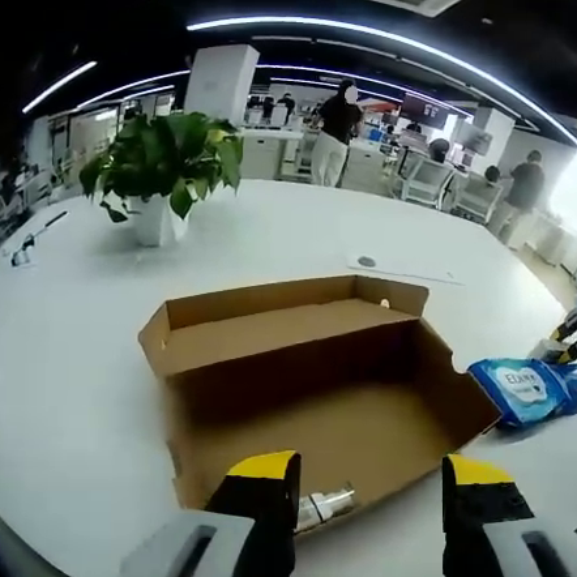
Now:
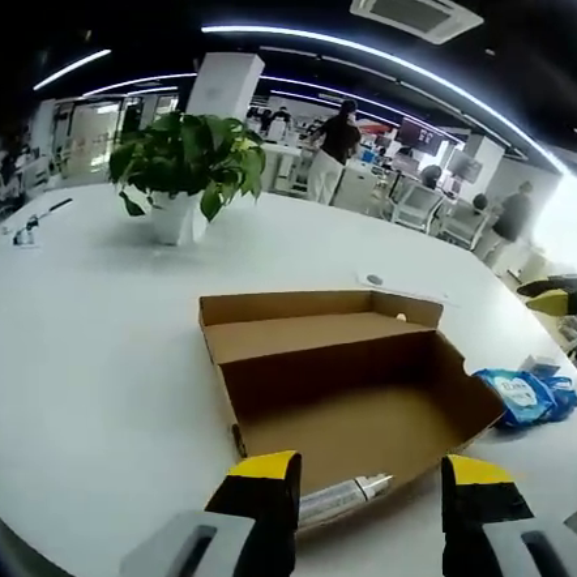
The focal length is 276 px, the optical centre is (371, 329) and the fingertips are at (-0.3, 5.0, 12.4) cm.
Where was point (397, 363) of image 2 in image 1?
[379, 357]
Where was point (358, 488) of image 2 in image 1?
[312, 505]
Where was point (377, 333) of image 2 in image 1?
[354, 325]
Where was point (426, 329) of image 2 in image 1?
[408, 318]
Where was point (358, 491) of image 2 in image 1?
[311, 508]
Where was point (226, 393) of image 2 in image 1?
[171, 407]
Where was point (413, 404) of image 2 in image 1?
[400, 404]
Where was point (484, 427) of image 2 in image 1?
[481, 430]
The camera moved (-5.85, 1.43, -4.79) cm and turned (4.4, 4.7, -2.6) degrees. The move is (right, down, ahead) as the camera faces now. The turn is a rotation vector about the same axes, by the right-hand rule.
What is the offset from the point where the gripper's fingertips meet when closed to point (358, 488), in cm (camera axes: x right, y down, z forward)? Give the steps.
Match in image 1: (312, 505)
Lens distortion: too large to triangulate
Depth by eye ≈ 22.8 cm
Right of the camera ≈ -1.3 cm
Down from the camera ≈ 15.0 cm
Offset = (right, down, depth) − fingertips = (-1.3, 15.0, 22.8) − (-0.3, 5.0, 12.4) = (-1.0, 10.0, 10.4) cm
Would the fingertips close on that exact spot? no
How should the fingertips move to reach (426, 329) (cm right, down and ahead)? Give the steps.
Match in image 1: (408, 318)
Lens distortion: small
With the camera's turn undone = (408, 318) rotated by (-4.4, -4.7, 2.6) degrees = (385, 340)
Disparity in x = 385 − 426 = -41 px
Pixels from centre = 385 − 371 = 14 px
Depth = (focal length × move right − pixels from centre × move ahead) / disparity = (276 × (-5.85) − 14 × (-4.79)) / (-41) = (-1614.6 − (-67.06)) / (-41) = -1547.54 / (-41) = 37.7 cm
Right of the camera = (x − centre x) × depth / focal length = (426 − 371) × 37.7 / 276 = 7.5 cm
Down from the camera = (y − centre y) × depth / focal length = (329 − 329) × 37.7 / 276 = 0.0 cm
Offset = (right, down, depth) − fingertips = (7.5, 0.0, 37.7) − (-0.3, 5.0, 12.4) = (7.8, -5.0, 25.3) cm
Would the fingertips close on that exact spot? no
